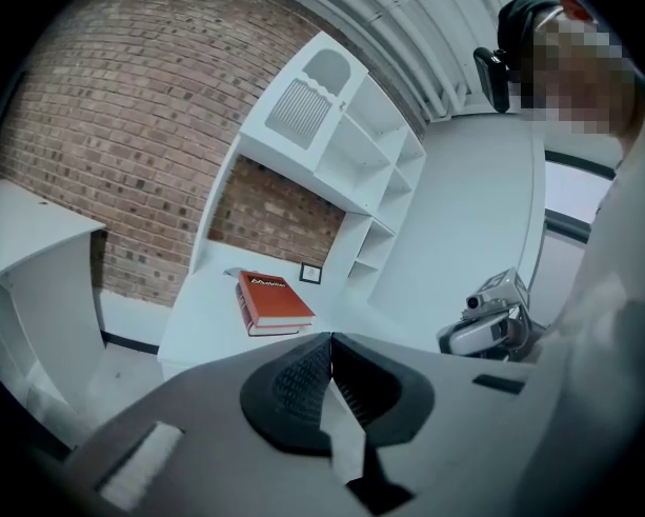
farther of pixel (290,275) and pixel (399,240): pixel (399,240)
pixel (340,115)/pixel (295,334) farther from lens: pixel (340,115)
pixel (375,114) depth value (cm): 74
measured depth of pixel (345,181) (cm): 93
